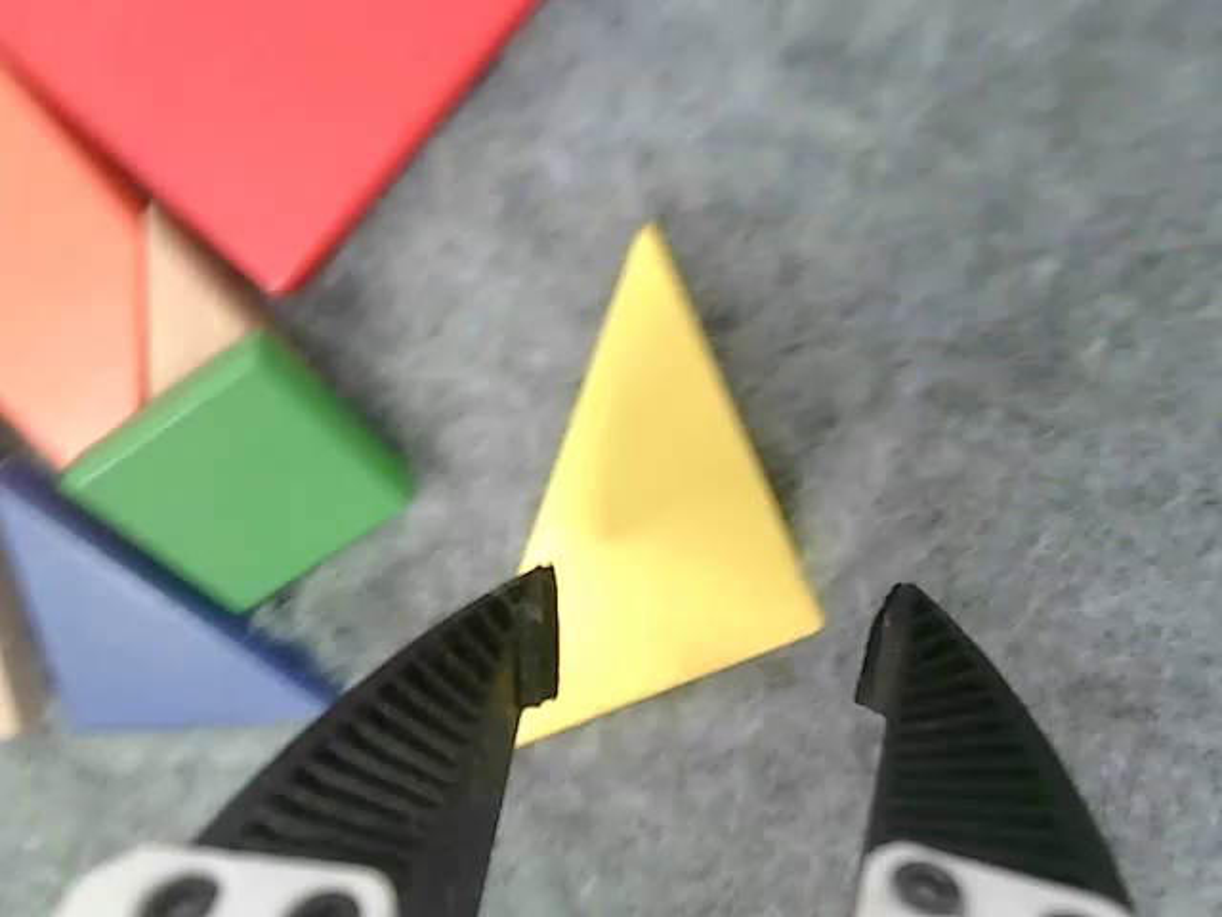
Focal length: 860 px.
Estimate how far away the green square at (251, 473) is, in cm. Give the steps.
True span: about 3.9 cm
Edge pixels: (150, 552), (342, 404)
Apparent span = sqrt((342 - 150)^2 + (552 - 404)^2) = 242 px
Distance = focal length * true span / apparent span = 860 * 3.9 / 242 = 13.9 cm
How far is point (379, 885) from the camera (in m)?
0.074
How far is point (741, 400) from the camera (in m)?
0.140
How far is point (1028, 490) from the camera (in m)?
0.144
